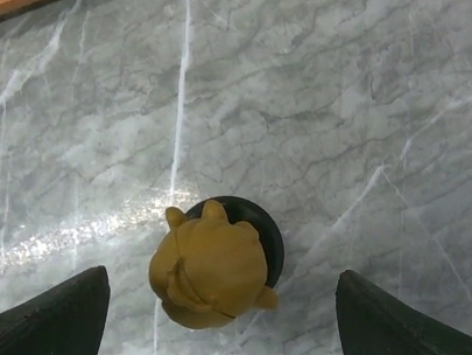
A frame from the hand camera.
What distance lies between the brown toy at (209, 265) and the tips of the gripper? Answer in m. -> 0.016 meters
